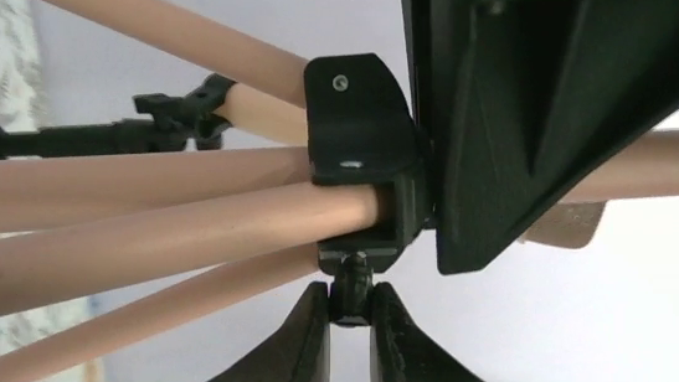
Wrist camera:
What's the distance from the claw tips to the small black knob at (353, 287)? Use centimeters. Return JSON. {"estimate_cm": 2.2}
